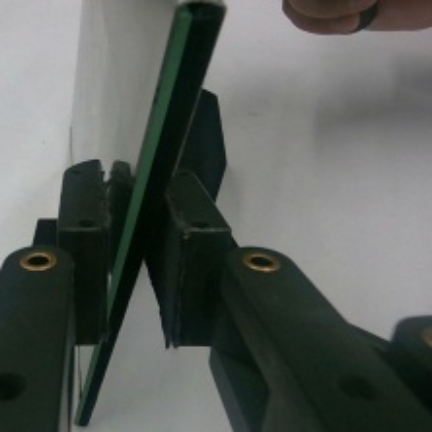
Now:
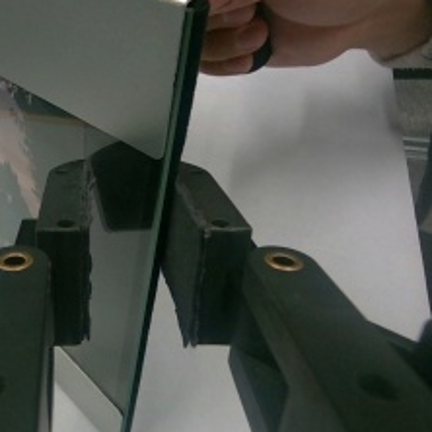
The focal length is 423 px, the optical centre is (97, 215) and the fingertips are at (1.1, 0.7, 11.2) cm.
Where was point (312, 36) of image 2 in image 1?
out of view
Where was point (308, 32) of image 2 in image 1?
out of view
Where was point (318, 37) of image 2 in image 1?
[427, 0]
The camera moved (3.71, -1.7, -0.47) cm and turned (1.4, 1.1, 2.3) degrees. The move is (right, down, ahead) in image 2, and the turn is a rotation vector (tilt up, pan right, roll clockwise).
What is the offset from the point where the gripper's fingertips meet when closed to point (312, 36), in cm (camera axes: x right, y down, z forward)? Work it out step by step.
Match in image 1: out of view, so can't triangulate
Depth by eye ≈ 19.1 cm
Right of the camera = (x - centre x) * depth / focal length = (312 - 97) * 19.1 / 423 = 9.7 cm
Down from the camera = (y - centre y) * depth / focal length = (36 - 215) * 19.1 / 423 = -8.1 cm
From the fingertips = (right, down, depth) - fingertips = (9.7, -8.1, 19.1) - (1.1, 0.7, 11.2) = (8.6, -8.8, 7.9) cm
If I closed now, would that point be between the fingertips? no
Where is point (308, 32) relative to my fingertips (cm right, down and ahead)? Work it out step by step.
Match in image 1: out of view, so can't triangulate
Depth by eye ≈ 18.9 cm
Right of the camera = (x - centre x) * depth / focal length = (308 - 97) * 18.9 / 423 = 9.4 cm
Down from the camera = (y - centre y) * depth / focal length = (32 - 215) * 18.9 / 423 = -8.2 cm
From the fingertips = (right, down, depth) - fingertips = (9.4, -8.2, 18.9) - (1.1, 0.7, 11.2) = (8.3, -8.9, 7.7) cm
If I closed now, would that point be between the fingertips? no
